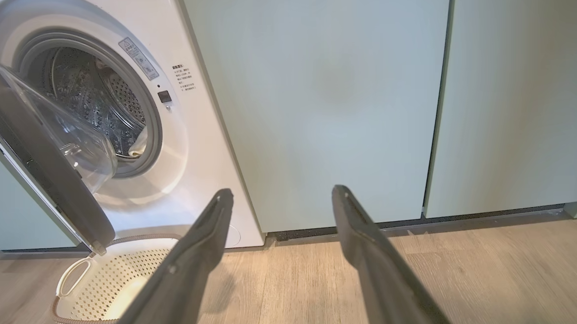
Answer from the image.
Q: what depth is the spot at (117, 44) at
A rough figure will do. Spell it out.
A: Forty-two centimetres
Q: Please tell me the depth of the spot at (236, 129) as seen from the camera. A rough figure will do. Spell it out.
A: Forty-nine centimetres
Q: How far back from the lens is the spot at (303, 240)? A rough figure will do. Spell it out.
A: Seventy-one centimetres
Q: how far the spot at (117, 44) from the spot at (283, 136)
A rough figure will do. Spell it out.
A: Thirty-five centimetres
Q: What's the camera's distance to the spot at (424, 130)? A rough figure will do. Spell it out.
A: Forty-eight centimetres
